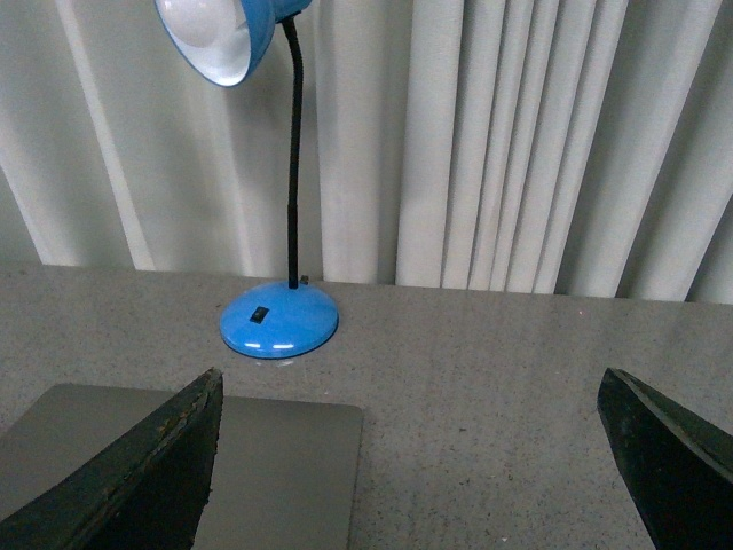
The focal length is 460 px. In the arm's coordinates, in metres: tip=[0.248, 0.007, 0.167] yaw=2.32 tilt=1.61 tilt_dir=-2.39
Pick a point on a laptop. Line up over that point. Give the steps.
Laptop: pixel (286, 457)
Where the gripper would land: below the image
Offset right in the image: about -0.079 m
Offset up in the image: about 0.188 m
Image right, in the arm's axes = (cos(yaw), sin(yaw)) = (cos(2.32), sin(2.32)) = (-0.681, 0.732)
Image up, in the arm's axes = (-sin(yaw), cos(yaw)) = (-0.732, -0.681)
Move = offset right * image right + offset up * image up = -0.079 * (-0.681, 0.732) + 0.188 * (-0.732, -0.681) = (-0.084, -0.186) m
New position = tip + move = (0.248, 0.007) + (-0.084, -0.186) = (0.164, -0.179) m
Distance to move = sqrt((-0.084)^2 + (-0.186)^2) = 0.204 m
Lined up before moving (within 0.02 m)? 0.204 >= 0.02, so no
